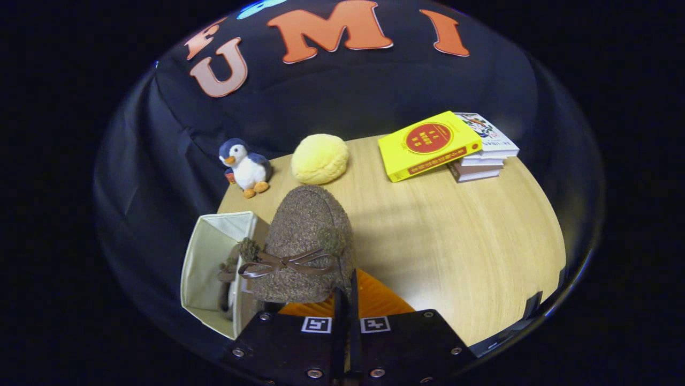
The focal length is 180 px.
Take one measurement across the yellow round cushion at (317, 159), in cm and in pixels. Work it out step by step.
Real size ≈ 15.7 cm
Endpoints: (291, 159), (348, 159)
Apparent size = 348 − 291 = 57 px
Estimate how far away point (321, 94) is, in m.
0.510
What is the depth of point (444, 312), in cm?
22.8
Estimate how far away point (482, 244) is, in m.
0.284
